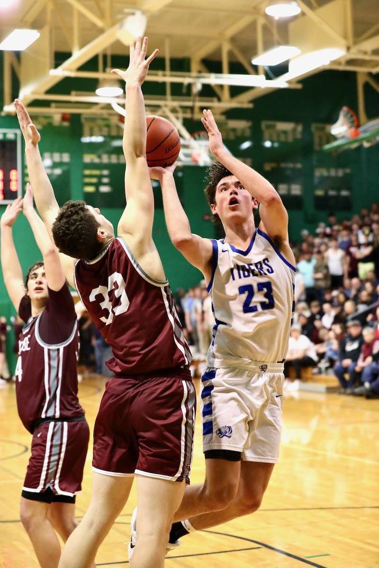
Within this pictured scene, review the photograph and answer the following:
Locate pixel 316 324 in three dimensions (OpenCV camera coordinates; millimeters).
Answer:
(2648, 848, 15672)

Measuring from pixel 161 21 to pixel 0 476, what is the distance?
1352cm

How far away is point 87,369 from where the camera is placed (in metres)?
20.3

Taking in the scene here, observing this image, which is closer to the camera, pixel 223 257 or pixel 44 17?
pixel 223 257

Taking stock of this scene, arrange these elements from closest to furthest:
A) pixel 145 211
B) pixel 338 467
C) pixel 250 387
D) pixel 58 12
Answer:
1. pixel 145 211
2. pixel 250 387
3. pixel 338 467
4. pixel 58 12

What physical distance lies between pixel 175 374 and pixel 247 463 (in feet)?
3.42

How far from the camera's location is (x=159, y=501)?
9.40 ft

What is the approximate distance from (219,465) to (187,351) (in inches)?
31.7

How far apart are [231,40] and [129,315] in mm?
17695

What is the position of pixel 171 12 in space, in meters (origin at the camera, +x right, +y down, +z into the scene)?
(-0.41, -6.27, 17.38)

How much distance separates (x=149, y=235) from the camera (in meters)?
3.06

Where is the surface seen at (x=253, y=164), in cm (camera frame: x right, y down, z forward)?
(189, -353, 2214)

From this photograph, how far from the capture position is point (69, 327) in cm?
390

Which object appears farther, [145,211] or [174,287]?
[174,287]

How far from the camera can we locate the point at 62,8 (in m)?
17.4

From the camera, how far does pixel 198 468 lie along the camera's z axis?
7.52 m

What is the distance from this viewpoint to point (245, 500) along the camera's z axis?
3.81 metres

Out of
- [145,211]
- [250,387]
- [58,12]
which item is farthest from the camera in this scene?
[58,12]

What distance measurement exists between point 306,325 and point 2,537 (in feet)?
38.6

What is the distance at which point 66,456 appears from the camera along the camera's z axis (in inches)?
148

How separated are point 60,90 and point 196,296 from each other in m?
7.04

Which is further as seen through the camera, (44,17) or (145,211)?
(44,17)

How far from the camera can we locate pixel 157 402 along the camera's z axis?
9.71 feet
